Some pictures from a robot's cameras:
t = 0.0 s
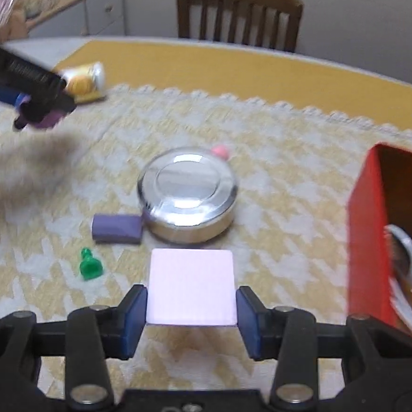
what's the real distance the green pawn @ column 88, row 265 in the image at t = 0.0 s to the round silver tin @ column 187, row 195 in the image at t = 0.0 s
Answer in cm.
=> 8.6
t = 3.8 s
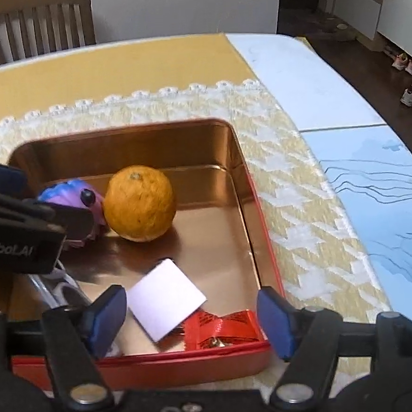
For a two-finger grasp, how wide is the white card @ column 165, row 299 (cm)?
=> 4.3
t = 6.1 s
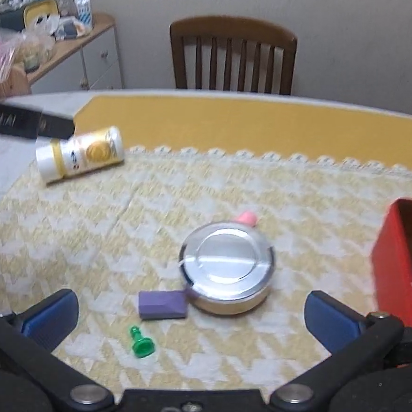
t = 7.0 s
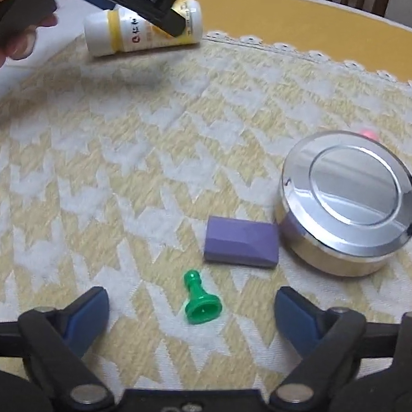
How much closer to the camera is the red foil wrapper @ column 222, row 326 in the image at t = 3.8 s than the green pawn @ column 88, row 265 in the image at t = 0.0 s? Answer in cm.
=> 4.1
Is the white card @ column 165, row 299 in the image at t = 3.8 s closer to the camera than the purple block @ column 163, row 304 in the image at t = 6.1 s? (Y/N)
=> Y
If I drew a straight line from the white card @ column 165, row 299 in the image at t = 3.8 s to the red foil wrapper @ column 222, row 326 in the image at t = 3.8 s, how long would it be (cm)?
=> 4.1
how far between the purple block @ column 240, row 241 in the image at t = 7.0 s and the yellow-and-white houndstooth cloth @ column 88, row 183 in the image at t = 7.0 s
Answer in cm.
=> 10.3
